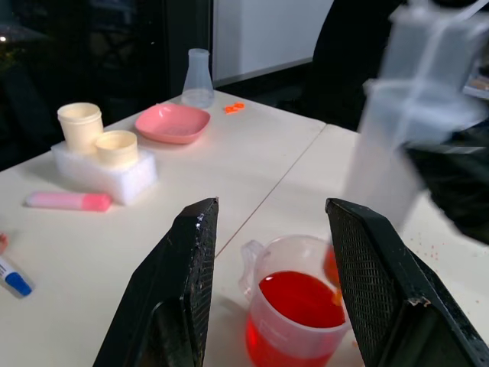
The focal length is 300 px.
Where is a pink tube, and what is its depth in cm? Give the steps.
Position in the image: (69, 201)
Endpoints: (25, 200), (111, 203)
Size in the image = sqrt((111 - 25)^2 + (203 - 200)^2) = 86 px
Physical size: about 12.0 cm
Depth = focal length * physical size / size in the image = 300 * 12.0 / 86 = 41.9 cm
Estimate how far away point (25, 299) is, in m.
0.311
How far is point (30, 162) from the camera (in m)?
0.504
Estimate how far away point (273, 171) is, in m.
0.556
